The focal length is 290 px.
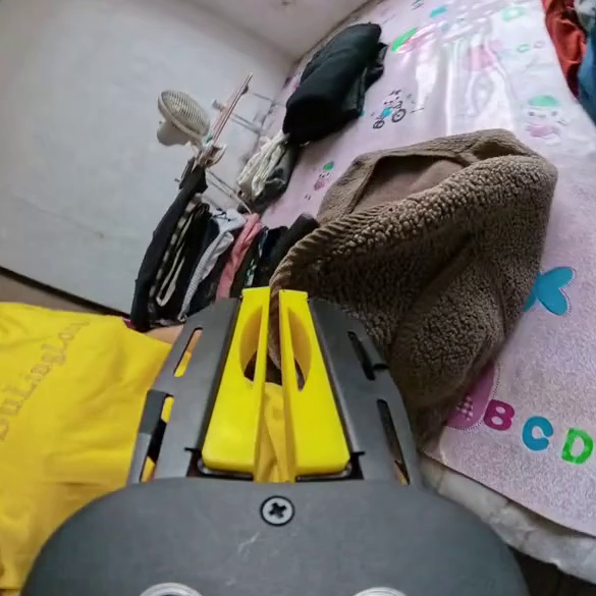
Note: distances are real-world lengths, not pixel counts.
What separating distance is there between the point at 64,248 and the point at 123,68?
4.164 ft

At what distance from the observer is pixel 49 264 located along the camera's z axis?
1241 mm

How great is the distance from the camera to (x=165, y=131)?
84.2cm

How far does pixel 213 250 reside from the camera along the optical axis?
757mm

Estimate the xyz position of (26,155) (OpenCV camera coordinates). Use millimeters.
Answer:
(-1584, -842, 1068)

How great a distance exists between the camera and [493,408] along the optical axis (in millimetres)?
308

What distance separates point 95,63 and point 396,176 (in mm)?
2096

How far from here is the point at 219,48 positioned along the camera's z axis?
63.89 inches

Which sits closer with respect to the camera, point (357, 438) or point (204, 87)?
point (357, 438)

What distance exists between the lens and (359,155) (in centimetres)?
76.2

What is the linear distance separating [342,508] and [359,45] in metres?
1.274

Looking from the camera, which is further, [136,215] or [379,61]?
[136,215]

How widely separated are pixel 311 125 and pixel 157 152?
1104 mm

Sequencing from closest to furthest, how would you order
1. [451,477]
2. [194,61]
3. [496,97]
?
1. [451,477]
2. [496,97]
3. [194,61]

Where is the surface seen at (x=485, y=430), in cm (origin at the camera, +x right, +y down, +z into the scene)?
(24.3, 16.9, 30.4)

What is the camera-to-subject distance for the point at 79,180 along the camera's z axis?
1274mm

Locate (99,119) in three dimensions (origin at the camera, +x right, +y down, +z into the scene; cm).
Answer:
(-120.2, -110.1, 127.8)

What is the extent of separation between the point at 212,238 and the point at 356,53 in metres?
0.868

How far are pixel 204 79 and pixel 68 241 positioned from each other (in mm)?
1439

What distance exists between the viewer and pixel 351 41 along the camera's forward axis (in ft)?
2.717

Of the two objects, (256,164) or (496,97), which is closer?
(496,97)

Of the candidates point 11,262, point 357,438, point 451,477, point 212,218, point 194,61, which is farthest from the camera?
point 194,61

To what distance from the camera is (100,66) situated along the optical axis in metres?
1.210
